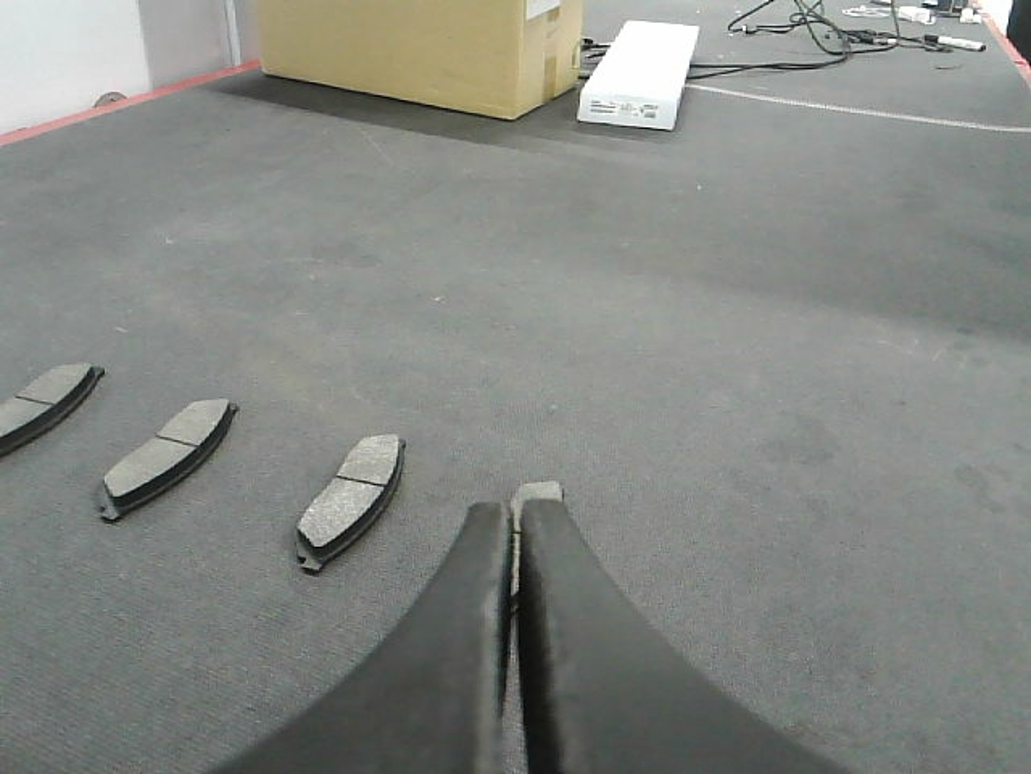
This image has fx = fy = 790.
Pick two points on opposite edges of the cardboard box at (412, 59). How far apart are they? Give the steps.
Real size ≈ 50.5 cm
Edge pixels: (261, 59), (579, 59)
Apparent size = 579 - 261 = 318 px
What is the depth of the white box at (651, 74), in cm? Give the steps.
Real size ≈ 13.7 cm
Edge pixels: (596, 69), (685, 78)
Apparent size = sqrt((685 - 596)^2 + (78 - 69)^2) = 89 px
Distance from the camera = focal length * real size / apparent size = 790 * 13.7 / 89 = 121.6 cm
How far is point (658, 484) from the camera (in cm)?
50.0
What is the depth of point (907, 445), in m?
0.545
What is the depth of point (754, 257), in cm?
79.5
